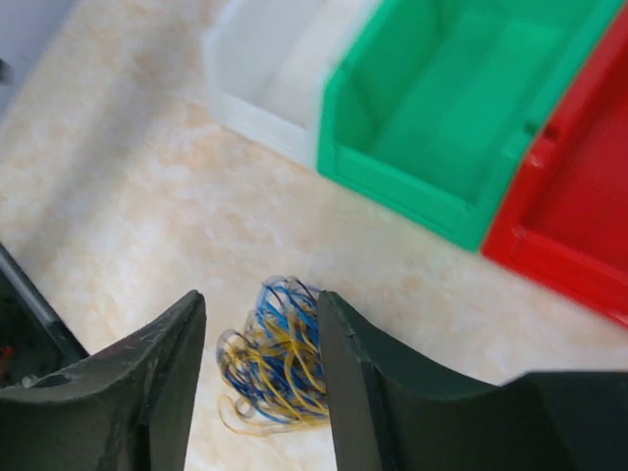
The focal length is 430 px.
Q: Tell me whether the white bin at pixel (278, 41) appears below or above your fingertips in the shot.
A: above
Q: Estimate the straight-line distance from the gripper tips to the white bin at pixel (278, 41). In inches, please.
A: 11.4 inches
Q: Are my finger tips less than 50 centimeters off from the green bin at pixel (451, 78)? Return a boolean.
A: true
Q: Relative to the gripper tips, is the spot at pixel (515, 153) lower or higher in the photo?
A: higher
